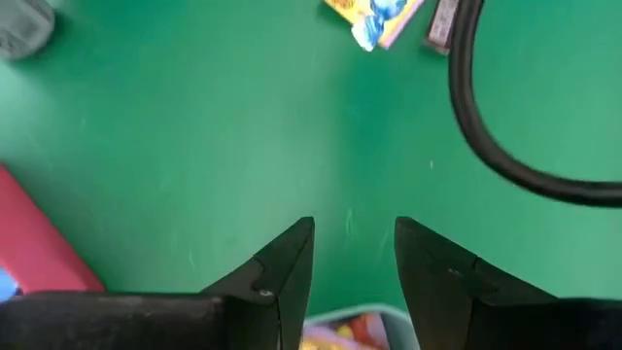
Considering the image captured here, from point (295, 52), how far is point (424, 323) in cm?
23.6

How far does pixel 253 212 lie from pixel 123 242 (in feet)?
0.322

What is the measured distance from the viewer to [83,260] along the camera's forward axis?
22.8 cm

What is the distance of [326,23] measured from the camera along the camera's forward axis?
27.0 centimetres

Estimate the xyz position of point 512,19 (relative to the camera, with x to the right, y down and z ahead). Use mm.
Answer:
(168, -134, 263)

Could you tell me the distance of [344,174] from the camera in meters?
0.237

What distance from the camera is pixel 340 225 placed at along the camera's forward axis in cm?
22.8

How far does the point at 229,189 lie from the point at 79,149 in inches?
5.11

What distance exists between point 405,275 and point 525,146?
7.99 inches

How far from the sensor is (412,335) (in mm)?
208

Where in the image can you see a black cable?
[476, 134]

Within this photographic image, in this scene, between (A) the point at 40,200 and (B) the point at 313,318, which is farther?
(A) the point at 40,200

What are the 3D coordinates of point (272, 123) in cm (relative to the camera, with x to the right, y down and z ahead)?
(-3.3, -4.3, 24.9)

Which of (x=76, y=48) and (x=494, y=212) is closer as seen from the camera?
(x=494, y=212)

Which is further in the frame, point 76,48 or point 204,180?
point 76,48

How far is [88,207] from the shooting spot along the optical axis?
238 millimetres

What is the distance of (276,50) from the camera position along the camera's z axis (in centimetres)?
26.5

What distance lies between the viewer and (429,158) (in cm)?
23.7
